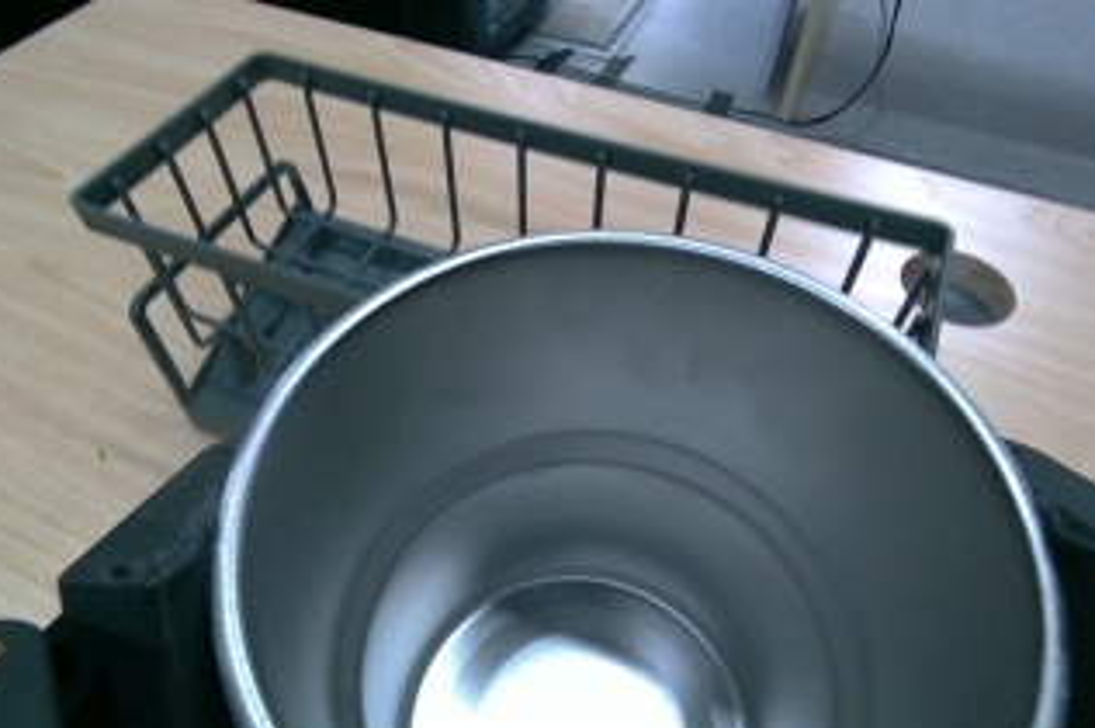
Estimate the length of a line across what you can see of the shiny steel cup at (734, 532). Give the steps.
Real span ≈ 7.5 cm
Edges: (223, 532), (1037, 532)
Span in the image = 1037 − 223 = 814 px
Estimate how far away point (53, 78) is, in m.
0.439
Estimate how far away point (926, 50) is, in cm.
175.9
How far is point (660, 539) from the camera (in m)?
0.112
